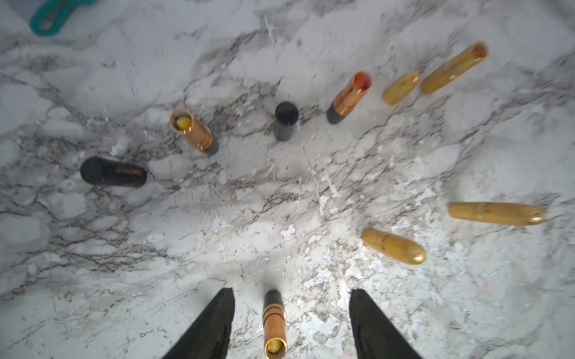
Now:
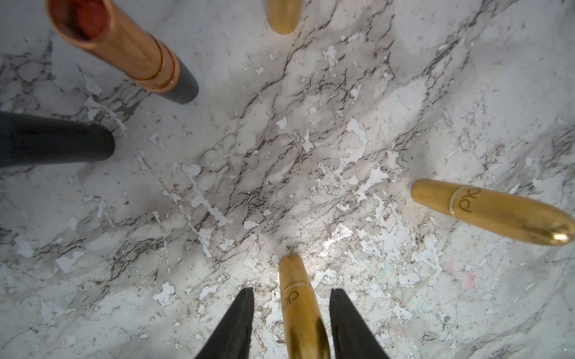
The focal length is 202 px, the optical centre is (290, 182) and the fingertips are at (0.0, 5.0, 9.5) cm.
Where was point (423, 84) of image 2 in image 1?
[458, 148]
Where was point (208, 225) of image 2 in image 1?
[326, 194]
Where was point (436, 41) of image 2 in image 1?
[466, 127]
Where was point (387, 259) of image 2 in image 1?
[430, 251]
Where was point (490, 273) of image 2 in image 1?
[498, 284]
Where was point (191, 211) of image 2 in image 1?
[319, 183]
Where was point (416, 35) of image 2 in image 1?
[456, 122]
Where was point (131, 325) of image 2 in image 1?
[261, 248]
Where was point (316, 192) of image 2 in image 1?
[392, 192]
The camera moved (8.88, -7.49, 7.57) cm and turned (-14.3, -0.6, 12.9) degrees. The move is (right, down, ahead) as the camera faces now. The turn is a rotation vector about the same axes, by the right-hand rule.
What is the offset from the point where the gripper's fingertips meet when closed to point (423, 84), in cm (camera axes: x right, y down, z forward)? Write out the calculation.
In image 1: (458, 148)
Lens distortion: small
Without the rotation = (458, 148) rotated by (14.3, 0.6, -12.9) degrees = (460, 50)
Parallax in x = 460 - 423 = 37 px
Pixels from centre = 460 - 290 = 170 px
Depth = (focal length · move right - pixels from centre · move ahead) / parallax = (202 · 8.88 - 170 · 7.57) / 37 = (1793.76 - 1286.9) / 37 = 506.86 / 37 = 13.7 cm
Right of the camera ≈ 9.1 cm
Down from the camera ≈ -6.3 cm
Offset = (right, down, depth) - fingertips = (9.1, -6.3, 13.7) - (0.0, 5.0, 9.5) = (9.1, -11.3, 4.2) cm
Between the fingers? no
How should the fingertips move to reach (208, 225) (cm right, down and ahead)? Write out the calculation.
In image 1: (326, 194)
Lens distortion: small
Without the rotation = (326, 194) rotated by (14.3, 0.6, -12.9) degrees = (325, 135)
Parallax in x = 325 - 208 = 117 px
Pixels from centre = 325 - 290 = 35 px
Depth = (focal length · move right - pixels from centre · move ahead) / parallax = (202 · 8.88 - 35 · 7.57) / 117 = (1793.76 - 264.95) / 117 = 1528.81 / 117 = 13.1 cm
Right of the camera ≈ -5.3 cm
Down from the camera ≈ 2.6 cm
Offset = (right, down, depth) - fingertips = (-5.3, 2.6, 13.1) - (0.0, 5.0, 9.5) = (-5.3, -2.4, 3.6) cm
Between the fingers? no
